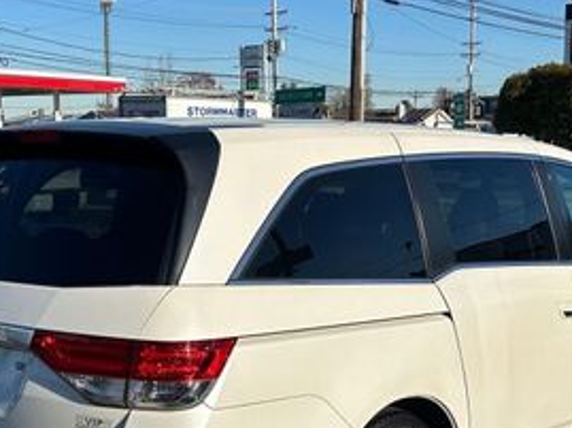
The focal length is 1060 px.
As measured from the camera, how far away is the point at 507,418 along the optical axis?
420 centimetres

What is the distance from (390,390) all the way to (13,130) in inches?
64.4

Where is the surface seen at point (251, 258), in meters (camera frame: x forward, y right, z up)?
(3.36, -0.11, -0.14)

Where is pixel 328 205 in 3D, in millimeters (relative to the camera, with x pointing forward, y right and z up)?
(3704, 148, 28)

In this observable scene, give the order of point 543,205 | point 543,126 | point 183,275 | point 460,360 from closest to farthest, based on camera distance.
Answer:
point 183,275 < point 460,360 < point 543,205 < point 543,126

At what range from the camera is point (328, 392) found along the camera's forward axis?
3.38 metres

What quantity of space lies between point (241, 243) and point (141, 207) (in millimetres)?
341

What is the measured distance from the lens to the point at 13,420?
10.8 ft

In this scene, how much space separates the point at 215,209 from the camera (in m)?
3.34

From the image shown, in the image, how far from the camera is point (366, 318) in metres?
3.56

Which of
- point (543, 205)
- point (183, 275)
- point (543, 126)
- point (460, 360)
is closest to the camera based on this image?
point (183, 275)

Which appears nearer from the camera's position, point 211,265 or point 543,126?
point 211,265

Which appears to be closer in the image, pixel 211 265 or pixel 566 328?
pixel 211 265

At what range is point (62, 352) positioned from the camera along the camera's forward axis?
3.19m

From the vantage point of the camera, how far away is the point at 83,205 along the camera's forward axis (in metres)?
3.53

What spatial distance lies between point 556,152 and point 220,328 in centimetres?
248

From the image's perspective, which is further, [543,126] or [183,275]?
[543,126]

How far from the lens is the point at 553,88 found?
101 feet

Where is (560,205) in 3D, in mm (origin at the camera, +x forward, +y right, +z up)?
(4829, 1247, 37)

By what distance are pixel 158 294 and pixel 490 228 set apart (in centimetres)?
172

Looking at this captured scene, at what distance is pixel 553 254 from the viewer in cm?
464

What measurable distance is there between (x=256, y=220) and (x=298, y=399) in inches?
23.1

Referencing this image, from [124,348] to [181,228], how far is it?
0.42 m
